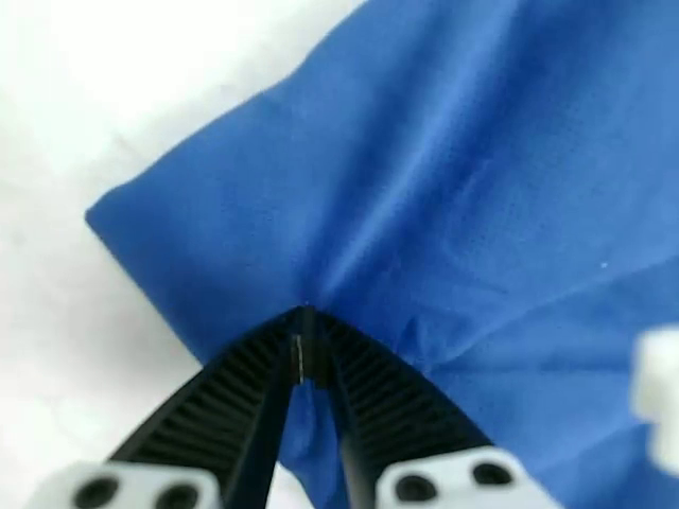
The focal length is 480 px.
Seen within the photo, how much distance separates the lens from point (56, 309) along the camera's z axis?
0.414 feet

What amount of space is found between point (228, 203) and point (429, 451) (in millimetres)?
71

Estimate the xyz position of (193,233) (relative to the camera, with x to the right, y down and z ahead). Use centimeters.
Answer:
(-3.5, -0.5, 11.7)

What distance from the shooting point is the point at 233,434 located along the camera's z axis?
0.087 metres

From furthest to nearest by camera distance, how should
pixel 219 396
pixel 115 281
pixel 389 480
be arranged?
pixel 115 281
pixel 219 396
pixel 389 480

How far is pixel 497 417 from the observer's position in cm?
14.5

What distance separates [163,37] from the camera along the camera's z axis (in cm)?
10.1

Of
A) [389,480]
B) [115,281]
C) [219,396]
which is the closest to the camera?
[389,480]

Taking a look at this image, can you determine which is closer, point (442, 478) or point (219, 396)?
point (442, 478)

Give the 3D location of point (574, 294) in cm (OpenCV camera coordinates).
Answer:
(6.6, 1.1, 13.5)

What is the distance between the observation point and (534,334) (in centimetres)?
13.9

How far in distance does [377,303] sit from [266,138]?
53 millimetres

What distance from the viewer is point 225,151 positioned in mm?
111

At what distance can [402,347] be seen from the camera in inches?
5.33

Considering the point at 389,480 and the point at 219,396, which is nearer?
the point at 389,480

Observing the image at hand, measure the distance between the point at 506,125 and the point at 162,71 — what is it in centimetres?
8.0

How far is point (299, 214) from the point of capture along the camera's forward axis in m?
0.120

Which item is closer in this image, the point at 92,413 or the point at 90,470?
the point at 90,470

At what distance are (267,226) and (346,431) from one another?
53 mm

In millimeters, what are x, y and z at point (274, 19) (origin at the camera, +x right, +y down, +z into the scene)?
(-13, -49, 101)

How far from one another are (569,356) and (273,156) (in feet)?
0.338

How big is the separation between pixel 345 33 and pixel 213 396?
81mm

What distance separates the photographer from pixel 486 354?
0.140 m
